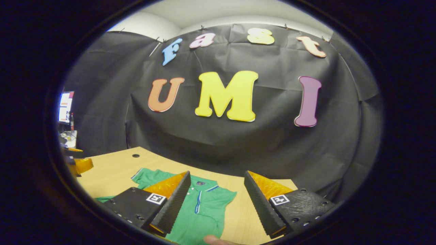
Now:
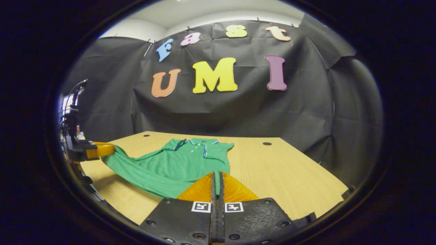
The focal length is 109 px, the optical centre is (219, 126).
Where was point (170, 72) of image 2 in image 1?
[172, 80]
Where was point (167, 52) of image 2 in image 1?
[173, 54]
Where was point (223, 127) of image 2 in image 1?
[228, 163]
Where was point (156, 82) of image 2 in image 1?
[155, 91]
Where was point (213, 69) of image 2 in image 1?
[225, 85]
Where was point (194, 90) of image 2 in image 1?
[196, 111]
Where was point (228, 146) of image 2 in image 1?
[228, 197]
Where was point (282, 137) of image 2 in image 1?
[293, 180]
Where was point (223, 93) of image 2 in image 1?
[235, 123]
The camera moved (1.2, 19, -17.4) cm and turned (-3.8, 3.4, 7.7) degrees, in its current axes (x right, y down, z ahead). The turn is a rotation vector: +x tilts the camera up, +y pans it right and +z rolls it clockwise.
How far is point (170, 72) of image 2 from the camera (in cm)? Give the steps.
Match in image 1: (172, 80)
Lens distortion: too large to triangulate
Depth ~ 82.2 cm
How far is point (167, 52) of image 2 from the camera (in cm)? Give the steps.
Match in image 1: (173, 54)
Lens distortion: too large to triangulate
Depth ~ 82.1 cm
